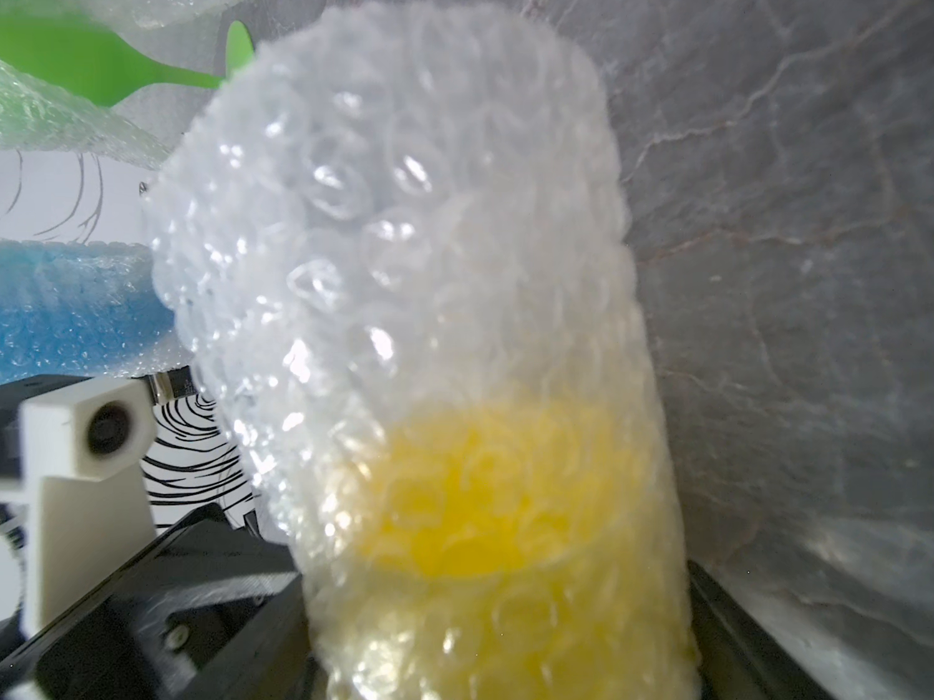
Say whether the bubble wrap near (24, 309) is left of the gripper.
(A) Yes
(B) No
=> A
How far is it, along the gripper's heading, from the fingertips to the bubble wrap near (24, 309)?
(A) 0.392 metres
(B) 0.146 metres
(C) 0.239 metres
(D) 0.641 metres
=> B
